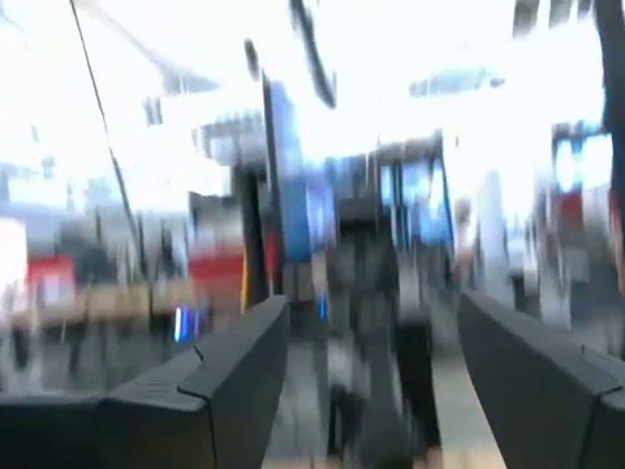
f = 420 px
(1) nearer the camera? the spot at pixel 246,352 or the spot at pixel 60,193
Solution: spot at pixel 246,352
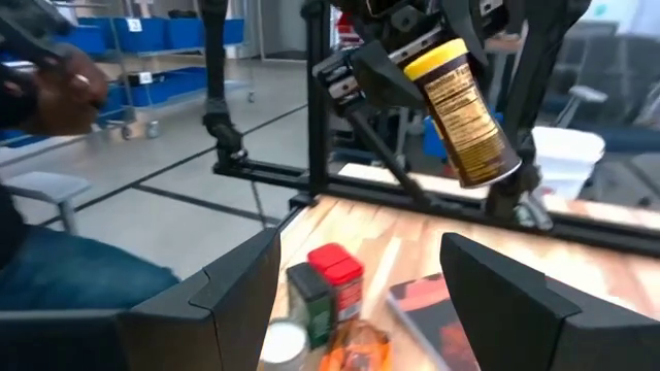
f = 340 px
(2) nearer the camera? the spot at pixel 109,45 or the spot at pixel 103,267
Solution: spot at pixel 103,267
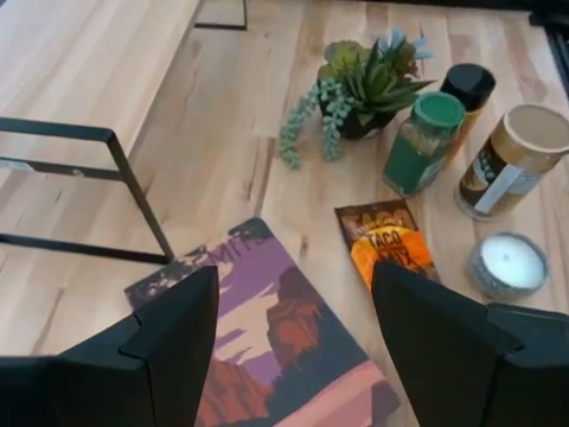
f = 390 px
(3) nearer the camera? the spot at pixel 221,118 or the spot at pixel 275,24
Solution: spot at pixel 221,118
